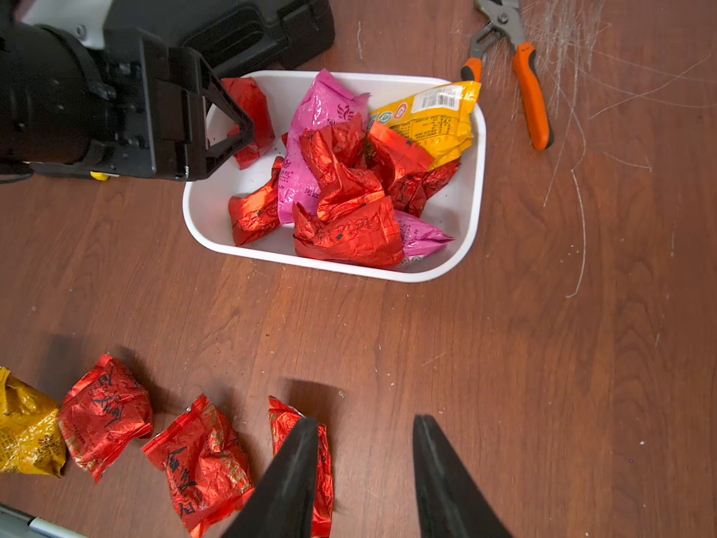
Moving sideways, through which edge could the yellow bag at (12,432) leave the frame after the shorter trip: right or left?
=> left
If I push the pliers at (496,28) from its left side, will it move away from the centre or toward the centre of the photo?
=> away from the centre
